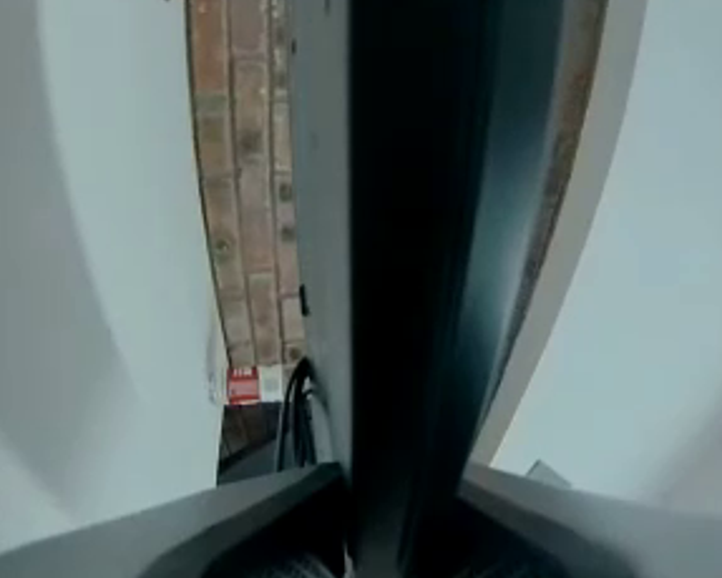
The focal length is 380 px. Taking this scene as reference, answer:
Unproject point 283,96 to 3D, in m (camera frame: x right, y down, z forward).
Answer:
(-0.101, -0.251, 0.456)

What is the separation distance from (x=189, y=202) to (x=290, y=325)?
300 millimetres

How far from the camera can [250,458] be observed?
0.600 m

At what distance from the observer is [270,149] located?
49.6 centimetres

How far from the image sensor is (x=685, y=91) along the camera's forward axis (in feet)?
1.256

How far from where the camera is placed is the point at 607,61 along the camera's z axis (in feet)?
1.555

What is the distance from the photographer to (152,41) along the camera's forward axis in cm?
30.1

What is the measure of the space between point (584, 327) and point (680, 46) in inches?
18.17

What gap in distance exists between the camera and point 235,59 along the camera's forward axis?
1.372 feet

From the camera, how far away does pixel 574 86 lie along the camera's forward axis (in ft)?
1.640

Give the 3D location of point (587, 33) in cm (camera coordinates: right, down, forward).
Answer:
(33.6, -37.9, 45.1)

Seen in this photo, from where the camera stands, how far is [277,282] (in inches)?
24.66

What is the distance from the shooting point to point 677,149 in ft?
1.391

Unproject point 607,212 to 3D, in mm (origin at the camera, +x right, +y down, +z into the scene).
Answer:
(406, -126, 556)

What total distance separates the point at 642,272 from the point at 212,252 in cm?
69.8
